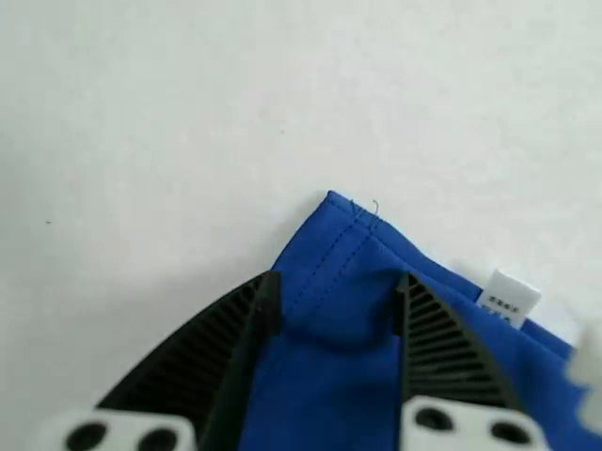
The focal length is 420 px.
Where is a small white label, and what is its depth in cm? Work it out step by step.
Pixel: (508, 298)
Endpoints: (486, 285), (530, 311)
Apparent size = √((530 - 486)² + (311 - 285)²) = 51 px
Real size ≈ 1.6 cm
Depth = focal length × real size / apparent size = 420 × 1.6 / 51 = 13.2 cm
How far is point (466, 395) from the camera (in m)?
0.084
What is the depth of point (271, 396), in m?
0.135
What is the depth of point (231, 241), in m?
0.144
